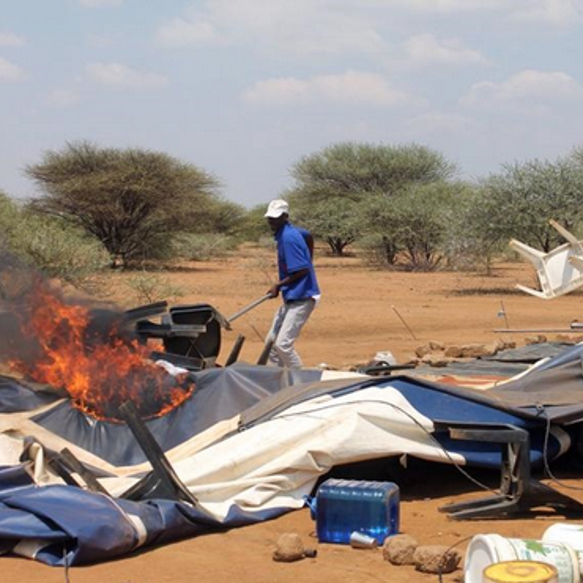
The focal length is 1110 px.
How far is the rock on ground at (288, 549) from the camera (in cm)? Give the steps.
Edge pixels: (274, 547), (305, 547)
Actual size ≈ 15.0 cm
Size in pixels = 305 - 274 = 31 px
Depth = focal length * actual size / size in pixels = 1110 * 15.0 / 31 = 537.1 cm
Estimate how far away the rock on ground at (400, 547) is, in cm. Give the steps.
Edge pixels: (381, 547), (417, 547)
Actual size ≈ 16.5 cm
Size in pixels = 417 - 381 = 36 px
Depth = focal length * actual size / size in pixels = 1110 * 16.5 / 36 = 508.8 cm
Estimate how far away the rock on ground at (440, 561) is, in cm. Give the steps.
Edge pixels: (413, 559), (461, 559)
Actual size ≈ 21.7 cm
Size in pixels = 461 - 413 = 48 px
Depth = focal length * actual size / size in pixels = 1110 * 21.7 / 48 = 501.8 cm
